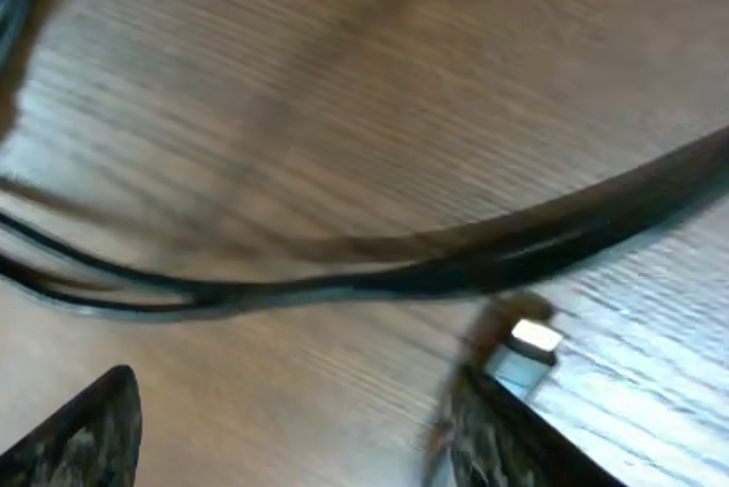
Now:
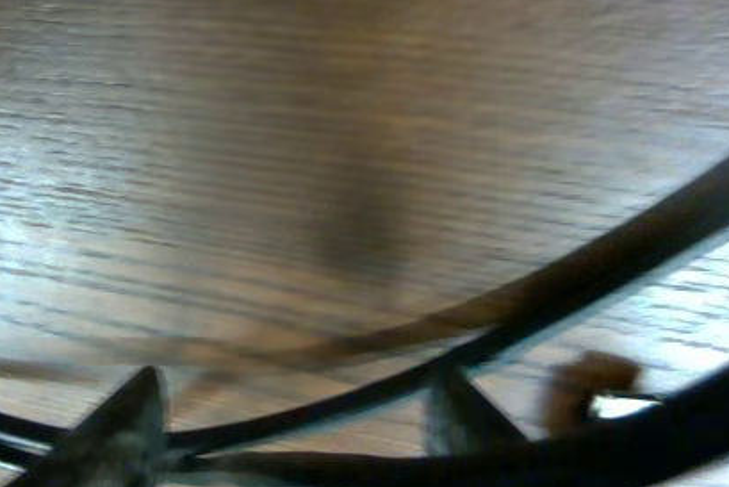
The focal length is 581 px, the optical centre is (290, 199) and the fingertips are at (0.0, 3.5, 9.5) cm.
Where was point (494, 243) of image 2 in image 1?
[485, 186]
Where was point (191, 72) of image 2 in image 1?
out of view
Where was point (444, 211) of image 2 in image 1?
[458, 152]
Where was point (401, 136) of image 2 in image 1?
[447, 87]
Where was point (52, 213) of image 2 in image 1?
[158, 77]
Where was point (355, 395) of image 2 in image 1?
[342, 279]
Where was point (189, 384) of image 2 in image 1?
[214, 251]
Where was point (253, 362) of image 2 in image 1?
[270, 242]
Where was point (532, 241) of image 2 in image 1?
[510, 191]
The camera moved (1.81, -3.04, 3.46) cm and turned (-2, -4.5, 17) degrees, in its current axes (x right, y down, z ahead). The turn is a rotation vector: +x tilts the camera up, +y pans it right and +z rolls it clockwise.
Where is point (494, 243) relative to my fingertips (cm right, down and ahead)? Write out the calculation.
Match in image 1: (485, 186)
Lens distortion: small
Corrected for the turn = (485, 186) rotated by (2, 4.5, -17) degrees = (521, 100)
Shift in y = 100 − 243 = -143 px
Pixels from centre = 100 − 199 = -99 px
Depth = (focal length × move down − pixels from centre × move ahead) ÷ shift = (581 × (-3.04) − (-99) × 3.46) ÷ (-143) = (-1766.24 − (-342.54)) ÷ (-143) = -1423.7 ÷ (-143) = 10.0 cm
Right of the camera = (x − centre x) × depth ÷ focal length = (494 − 290) × 10.0 ÷ 581 = 3.5 cm
Down from the camera = (y − centre y) × depth ÷ focal length = (243 − 199) × 10.0 ÷ 581 = 0.8 cm
Offset = (right, down, depth) − fingertips = (3.5, 0.8, 10.0) − (0.0, 3.5, 9.5) = (3.5, -2.7, 0.5) cm
Between the fingers? no
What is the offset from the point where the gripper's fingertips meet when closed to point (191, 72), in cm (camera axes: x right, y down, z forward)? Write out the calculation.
Match in image 1: out of view, so can't triangulate
Estimated depth ≈ 9.5 cm
Right of the camera = (x − centre x) × depth ÷ focal length = (191 − 290) × 9.5 ÷ 581 = -1.6 cm
Down from the camera = (y − centre y) × depth ÷ focal length = (72 − 199) × 9.5 ÷ 581 = -2.1 cm
Offset = (right, down, depth) − fingertips = (-1.6, -2.1, 9.5) − (0.0, 3.5, 9.5) = (-1.6, -5.6, 0.0) cm
Between the fingers? no
